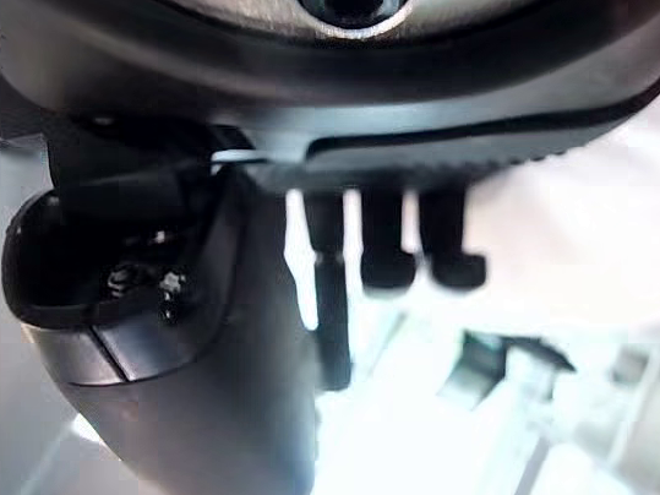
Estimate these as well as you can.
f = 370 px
The point at (101, 208) has a depth from the camera of two inches.
Of the pair the point at (290, 192) and the point at (147, 322), the one farther out is the point at (290, 192).
The point at (484, 50) sits two inches from the camera.
Going straight from the point at (300, 327) to the point at (290, 192) covers one inch.
The picture puts the point at (98, 423) at a depth of two inches.
The z-distance from the camera to the point at (61, 184) is two inches.
